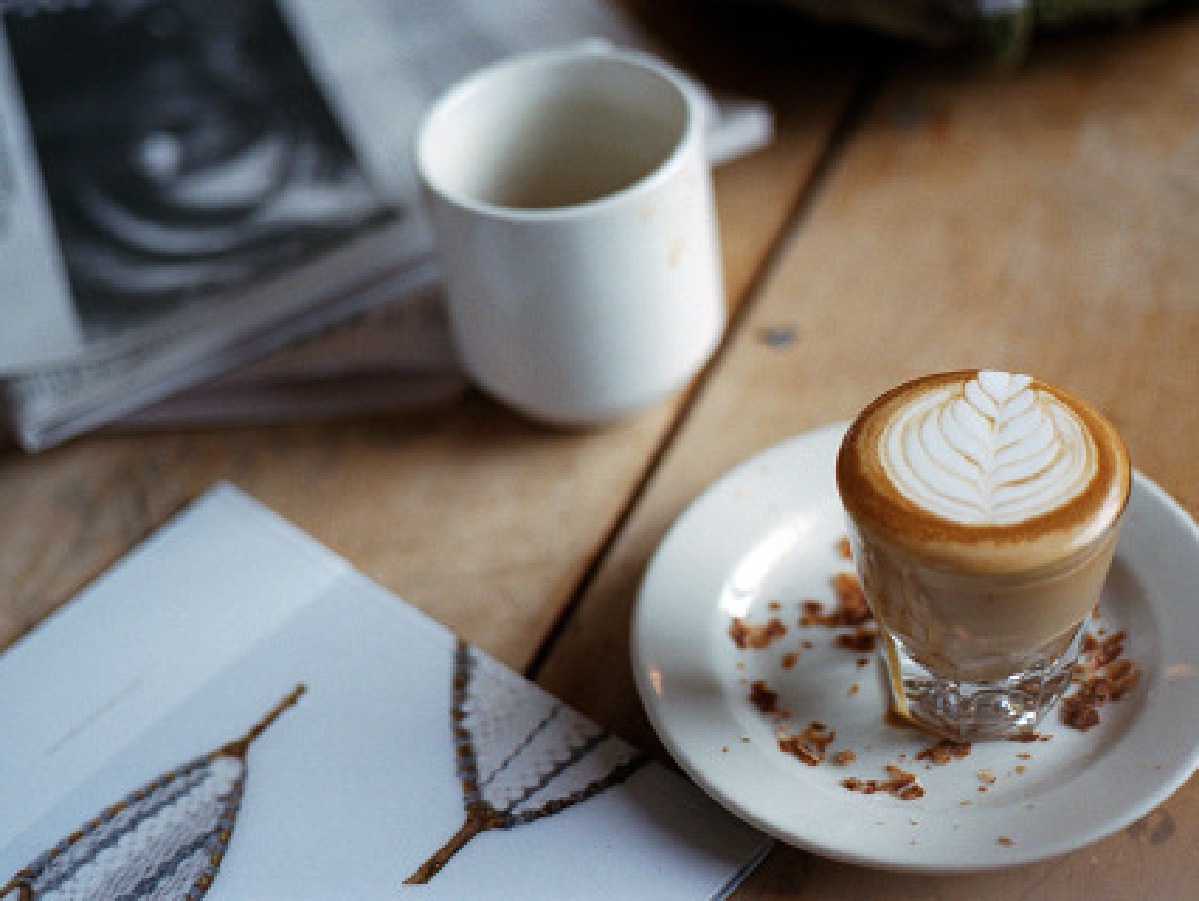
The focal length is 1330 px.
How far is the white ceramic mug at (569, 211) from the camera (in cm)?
54.9
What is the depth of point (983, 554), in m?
0.37
